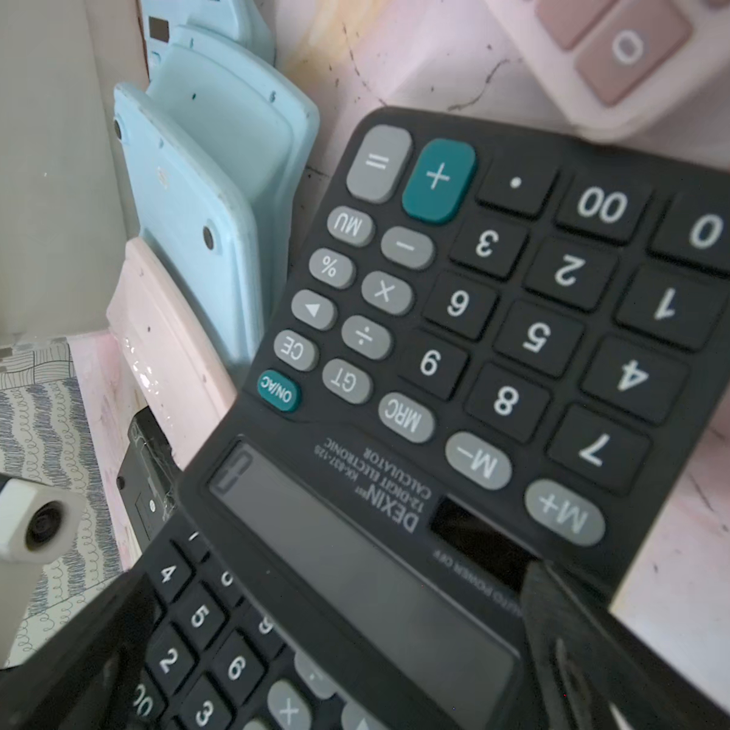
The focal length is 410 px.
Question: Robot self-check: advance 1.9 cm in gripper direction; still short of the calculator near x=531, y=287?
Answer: Yep

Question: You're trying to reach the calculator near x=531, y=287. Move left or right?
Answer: Right, judging by the image.

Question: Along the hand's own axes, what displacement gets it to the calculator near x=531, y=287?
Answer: It's 5.1 cm to the right, 5.5 cm up and 4.2 cm forward.

